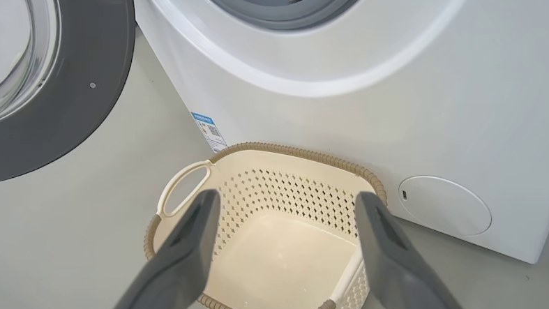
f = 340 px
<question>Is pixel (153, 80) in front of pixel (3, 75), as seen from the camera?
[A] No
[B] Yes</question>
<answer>[A]</answer>
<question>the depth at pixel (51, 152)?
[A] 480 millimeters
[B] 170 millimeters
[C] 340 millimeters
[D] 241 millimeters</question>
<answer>[A]</answer>
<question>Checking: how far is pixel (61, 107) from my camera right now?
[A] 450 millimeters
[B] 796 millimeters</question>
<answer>[A]</answer>
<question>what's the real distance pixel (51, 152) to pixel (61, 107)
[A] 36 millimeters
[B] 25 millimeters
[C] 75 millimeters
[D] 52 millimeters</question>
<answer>[C]</answer>
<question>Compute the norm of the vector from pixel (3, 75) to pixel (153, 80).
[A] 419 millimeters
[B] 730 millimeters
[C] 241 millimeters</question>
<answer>[B]</answer>
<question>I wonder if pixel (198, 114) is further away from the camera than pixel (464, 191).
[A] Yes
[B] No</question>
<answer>[A]</answer>
